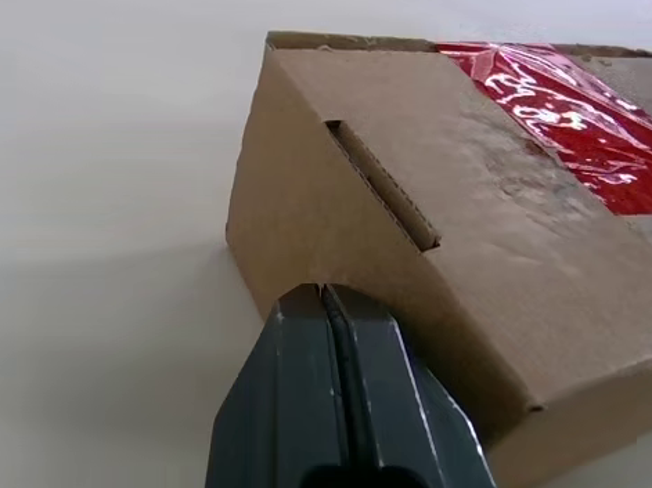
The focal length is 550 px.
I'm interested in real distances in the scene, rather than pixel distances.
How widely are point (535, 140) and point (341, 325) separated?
0.075 meters

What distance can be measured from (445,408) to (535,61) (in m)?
0.125

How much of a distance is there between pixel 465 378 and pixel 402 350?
13 millimetres

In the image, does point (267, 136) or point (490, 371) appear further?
point (267, 136)

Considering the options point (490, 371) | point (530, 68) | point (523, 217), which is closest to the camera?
point (490, 371)

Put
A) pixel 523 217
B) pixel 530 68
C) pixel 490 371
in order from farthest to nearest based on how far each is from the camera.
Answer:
pixel 530 68, pixel 523 217, pixel 490 371

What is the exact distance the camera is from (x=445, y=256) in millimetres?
85

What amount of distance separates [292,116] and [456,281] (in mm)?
52

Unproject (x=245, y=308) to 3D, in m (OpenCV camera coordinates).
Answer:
(-0.020, 0.016, 0.134)

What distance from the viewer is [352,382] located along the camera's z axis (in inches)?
2.52

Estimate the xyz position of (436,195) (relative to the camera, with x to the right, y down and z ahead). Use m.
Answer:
(0.019, -0.008, 0.097)

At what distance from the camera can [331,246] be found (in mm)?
104

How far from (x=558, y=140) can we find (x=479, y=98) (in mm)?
20

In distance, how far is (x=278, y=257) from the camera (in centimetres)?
12.1

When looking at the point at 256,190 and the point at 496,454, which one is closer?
the point at 496,454

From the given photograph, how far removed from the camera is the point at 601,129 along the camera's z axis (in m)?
0.138

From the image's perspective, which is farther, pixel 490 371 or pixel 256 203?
pixel 256 203

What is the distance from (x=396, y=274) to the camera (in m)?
0.089

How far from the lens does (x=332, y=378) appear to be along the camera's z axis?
6.3 centimetres

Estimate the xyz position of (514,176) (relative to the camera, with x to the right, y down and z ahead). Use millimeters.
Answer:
(36, -13, 110)

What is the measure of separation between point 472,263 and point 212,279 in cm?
7.3

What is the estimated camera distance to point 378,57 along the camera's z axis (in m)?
0.133

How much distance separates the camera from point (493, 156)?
114mm
